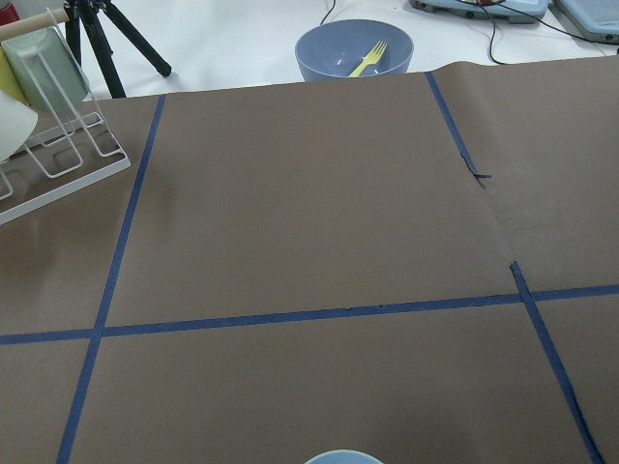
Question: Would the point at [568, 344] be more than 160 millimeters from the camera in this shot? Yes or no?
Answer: yes

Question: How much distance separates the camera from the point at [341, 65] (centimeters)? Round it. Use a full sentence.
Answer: Along the camera's viewing axis, the point at [341, 65] is 81 centimeters out.

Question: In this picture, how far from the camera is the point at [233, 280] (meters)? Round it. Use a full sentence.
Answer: Along the camera's viewing axis, the point at [233, 280] is 0.45 meters out.

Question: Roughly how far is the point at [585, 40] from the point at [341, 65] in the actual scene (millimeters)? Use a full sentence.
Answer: A string stretched from the point at [585, 40] to the point at [341, 65] would measure 510 millimeters.

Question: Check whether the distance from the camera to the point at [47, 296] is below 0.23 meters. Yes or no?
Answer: no

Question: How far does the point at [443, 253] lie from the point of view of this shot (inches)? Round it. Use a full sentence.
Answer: The distance from the camera to the point at [443, 253] is 18 inches.

